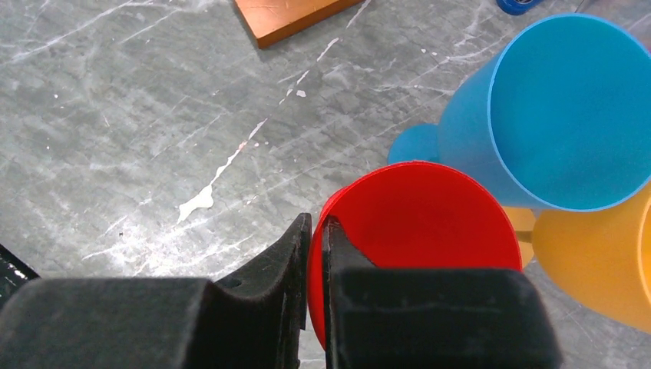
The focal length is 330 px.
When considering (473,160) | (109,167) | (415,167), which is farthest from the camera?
(109,167)

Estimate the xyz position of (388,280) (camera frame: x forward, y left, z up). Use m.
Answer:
(0.034, -0.006, -0.010)

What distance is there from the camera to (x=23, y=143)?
274 millimetres

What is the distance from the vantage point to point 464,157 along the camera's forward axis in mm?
157

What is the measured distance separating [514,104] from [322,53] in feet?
0.56

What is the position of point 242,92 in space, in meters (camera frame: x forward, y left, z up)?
(0.291, 0.077, 0.079)

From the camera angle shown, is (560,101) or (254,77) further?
(254,77)

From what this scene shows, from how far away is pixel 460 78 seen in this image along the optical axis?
308mm

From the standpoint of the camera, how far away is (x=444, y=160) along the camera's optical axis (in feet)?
0.59

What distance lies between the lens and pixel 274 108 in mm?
292

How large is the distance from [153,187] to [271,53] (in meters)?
0.15

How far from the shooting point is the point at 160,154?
0.28 metres

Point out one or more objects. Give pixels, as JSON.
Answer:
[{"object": "tilted red wine glass", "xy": [430, 223]}]

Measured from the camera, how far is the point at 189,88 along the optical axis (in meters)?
0.29

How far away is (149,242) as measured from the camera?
274mm

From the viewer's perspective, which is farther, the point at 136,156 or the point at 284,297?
the point at 136,156

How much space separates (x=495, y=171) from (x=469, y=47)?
0.727 feet

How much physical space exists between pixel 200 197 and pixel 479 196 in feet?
0.74
